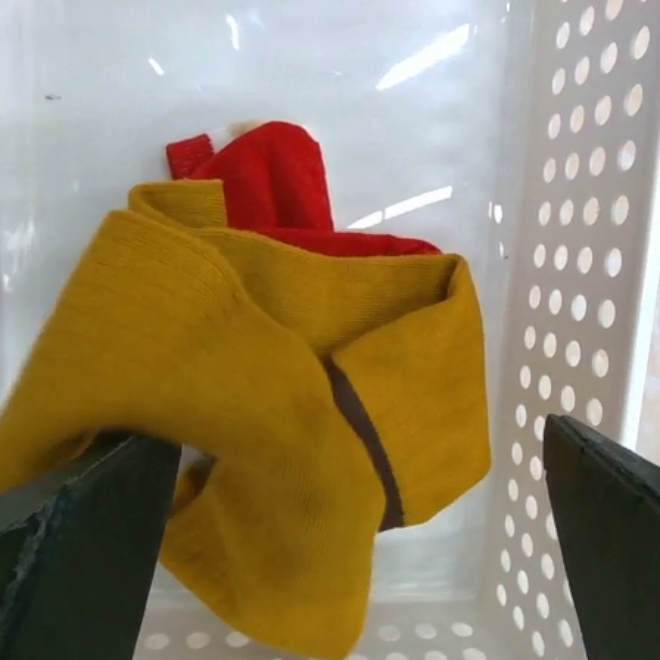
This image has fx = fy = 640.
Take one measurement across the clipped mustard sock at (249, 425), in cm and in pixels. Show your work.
Real size ≈ 11.3 cm
Endpoints: (178, 578), (329, 256)
Size in pixels = √((329 − 178)² + (578 − 256)²) = 356 px
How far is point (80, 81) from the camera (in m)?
0.215
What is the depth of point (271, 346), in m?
0.159
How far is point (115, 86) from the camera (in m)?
0.217
